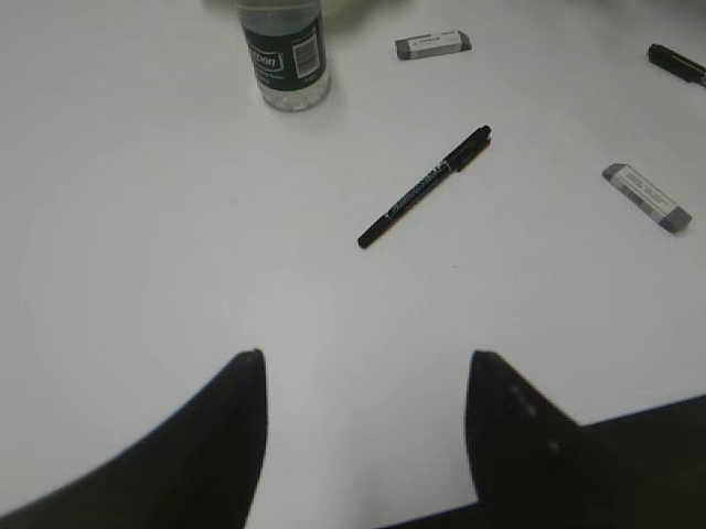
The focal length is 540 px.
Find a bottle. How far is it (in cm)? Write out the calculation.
Pixel: (286, 55)
Endpoints: (250, 57), (325, 49)
Apparent size = √((325 − 250)² + (57 − 49)²) = 75 px
True size ≈ 5.5 cm
Distance = focal length × true size ÷ apparent size = 540 × 5.5 ÷ 75 = 39.6 cm
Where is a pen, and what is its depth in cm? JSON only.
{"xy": [424, 189], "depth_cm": 38.9}
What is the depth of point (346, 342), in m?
0.34
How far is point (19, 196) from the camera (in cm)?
40.7
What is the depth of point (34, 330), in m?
0.36
